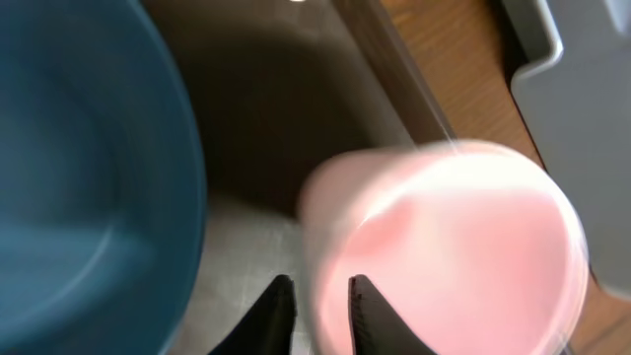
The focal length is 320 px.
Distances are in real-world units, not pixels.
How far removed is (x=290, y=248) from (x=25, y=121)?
125 millimetres

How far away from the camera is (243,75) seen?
15.1 cm

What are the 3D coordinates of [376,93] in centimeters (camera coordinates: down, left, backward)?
(-4.4, -3.0, -16.6)

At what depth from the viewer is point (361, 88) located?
16.4 cm

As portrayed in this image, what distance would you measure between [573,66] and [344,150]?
116 mm

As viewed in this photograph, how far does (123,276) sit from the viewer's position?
0.136 meters

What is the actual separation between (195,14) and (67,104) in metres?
0.067

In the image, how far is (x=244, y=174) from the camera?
0.154 meters

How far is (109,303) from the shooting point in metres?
0.134

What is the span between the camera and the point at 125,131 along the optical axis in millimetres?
133

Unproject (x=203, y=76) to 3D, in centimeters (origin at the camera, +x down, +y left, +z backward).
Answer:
(-4.7, 5.3, -14.7)

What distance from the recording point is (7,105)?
0.128 m

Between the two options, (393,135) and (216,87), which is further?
(393,135)

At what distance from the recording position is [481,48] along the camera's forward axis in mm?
180

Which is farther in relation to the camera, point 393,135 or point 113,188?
point 393,135

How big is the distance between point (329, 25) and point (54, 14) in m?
0.114

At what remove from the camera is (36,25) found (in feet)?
0.411

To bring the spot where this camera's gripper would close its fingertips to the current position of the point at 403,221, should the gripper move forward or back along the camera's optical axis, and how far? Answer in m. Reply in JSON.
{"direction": "forward", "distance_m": 0.027}

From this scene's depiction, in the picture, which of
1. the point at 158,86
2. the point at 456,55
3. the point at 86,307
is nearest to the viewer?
the point at 158,86

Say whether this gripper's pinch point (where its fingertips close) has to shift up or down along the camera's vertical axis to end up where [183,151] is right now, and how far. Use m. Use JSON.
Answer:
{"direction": "up", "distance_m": 0.043}

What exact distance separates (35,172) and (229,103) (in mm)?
85

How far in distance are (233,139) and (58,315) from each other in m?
0.105

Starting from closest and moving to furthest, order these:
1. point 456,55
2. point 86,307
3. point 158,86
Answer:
point 158,86 → point 86,307 → point 456,55

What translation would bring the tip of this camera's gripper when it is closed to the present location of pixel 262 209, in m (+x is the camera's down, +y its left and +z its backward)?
(-0.018, 0.026, -0.061)

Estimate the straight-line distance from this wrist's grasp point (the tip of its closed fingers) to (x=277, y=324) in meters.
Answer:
0.027

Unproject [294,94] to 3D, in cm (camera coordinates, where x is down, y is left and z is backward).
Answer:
(-4.1, 1.2, -15.7)

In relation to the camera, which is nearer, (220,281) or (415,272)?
(415,272)
